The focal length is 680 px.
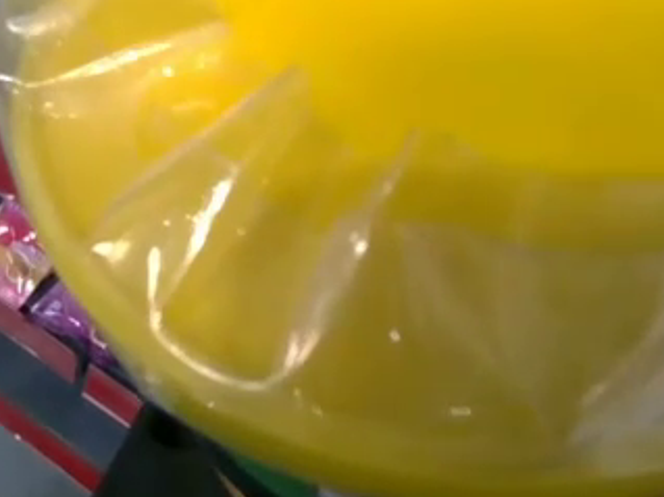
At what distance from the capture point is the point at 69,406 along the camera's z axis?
3.468 ft

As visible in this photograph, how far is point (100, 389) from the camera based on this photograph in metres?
0.707

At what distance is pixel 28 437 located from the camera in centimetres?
106.2

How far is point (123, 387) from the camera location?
0.693 meters

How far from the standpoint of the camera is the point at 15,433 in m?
1.082

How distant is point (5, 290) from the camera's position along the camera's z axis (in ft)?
2.409
